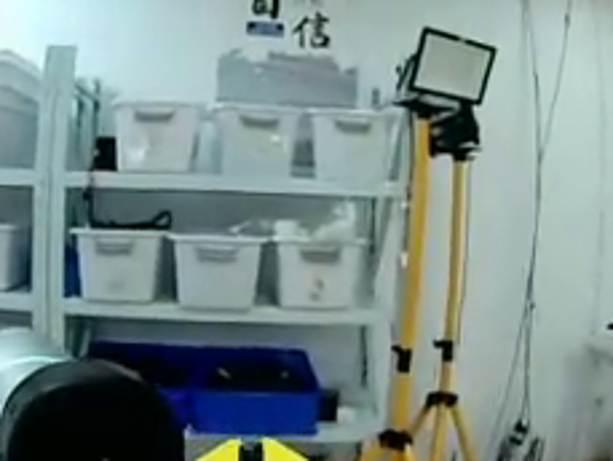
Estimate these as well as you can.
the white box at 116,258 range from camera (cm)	173
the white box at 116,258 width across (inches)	10
